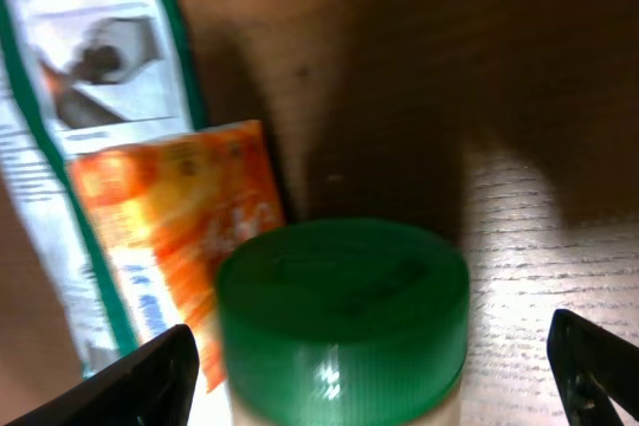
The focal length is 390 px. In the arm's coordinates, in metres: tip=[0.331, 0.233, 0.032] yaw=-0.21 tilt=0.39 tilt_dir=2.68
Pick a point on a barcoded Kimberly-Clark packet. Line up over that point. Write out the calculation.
Barcoded Kimberly-Clark packet: pixel (95, 89)
Where the gripper would land: (362, 352)
Error right in the image: about -0.113 m
Error up in the image: about 0.060 m
Image right, in the arm's axes = (cos(yaw), sin(yaw)) = (cos(-0.21), sin(-0.21)) = (0.978, -0.208)
Image up, in the arm's axes = (-sin(yaw), cos(yaw)) = (0.208, 0.978)
Move = error right * image right + error up * image up = -0.113 * (0.978, -0.208) + 0.060 * (0.208, 0.978) = (-0.098, 0.082) m
New position = tip + move = (0.331, 0.233) + (-0.098, 0.082) = (0.233, 0.315) m
Distance to move = sqrt((-0.098)^2 + 0.082^2) = 0.128 m
Lined up before the move (within 0.02 m)? 0.128 >= 0.02, so no
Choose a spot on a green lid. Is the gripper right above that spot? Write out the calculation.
Green lid: pixel (344, 290)
Where the gripper would land: (362, 352)
Error right in the image: about -0.004 m
Error up in the image: about 0.017 m
Image right, in the arm's axes = (cos(yaw), sin(yaw)) = (cos(-0.21), sin(-0.21)) = (0.978, -0.208)
Image up, in the arm's axes = (-sin(yaw), cos(yaw)) = (0.208, 0.978)
Move = error right * image right + error up * image up = -0.004 * (0.978, -0.208) + 0.017 * (0.208, 0.978) = (0.000, 0.017) m
New position = tip + move = (0.331, 0.233) + (0.000, 0.017) = (0.331, 0.250) m
Distance to move = sqrt(0.000^2 + 0.017^2) = 0.017 m
Lined up (within 0.02 m)? 0.017 < 0.02, so yes
